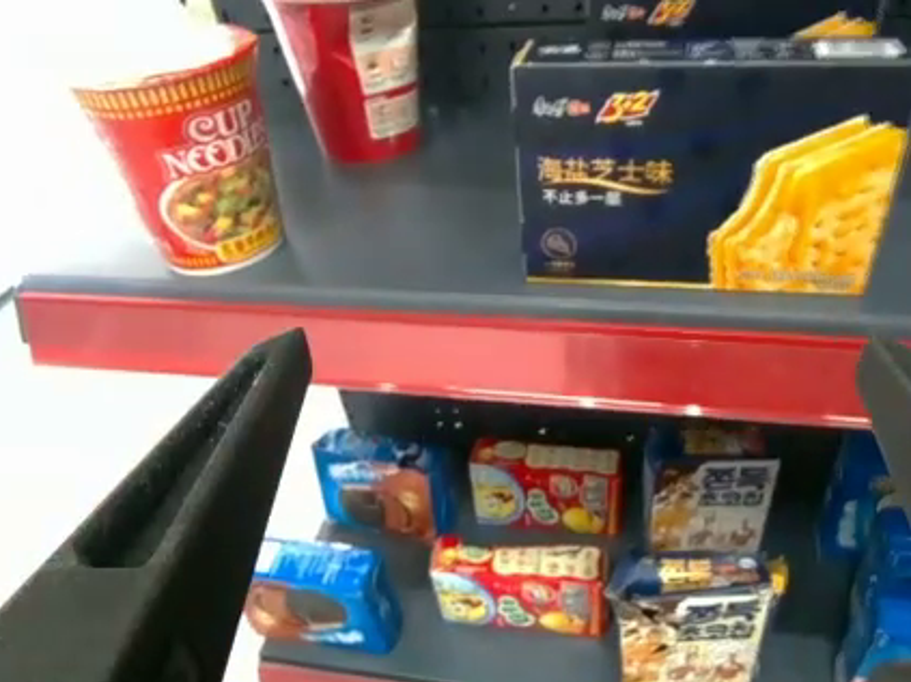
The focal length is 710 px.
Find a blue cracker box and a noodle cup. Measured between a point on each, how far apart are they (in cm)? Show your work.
Blue cracker box: at (711, 162), depth ≈ 30.2 cm
Noodle cup: at (179, 140), depth ≈ 33.0 cm
Difference across the image ≈ 24.3 cm
Depth difference = 33.0 − 30.2 = 2.8 cm
Total distance = √(difference across the image² + depth difference²) = √(24.3² + 2.8²) = 24.5 cm
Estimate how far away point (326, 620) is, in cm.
62.5
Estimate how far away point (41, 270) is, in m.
0.393
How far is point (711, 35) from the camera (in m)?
0.398
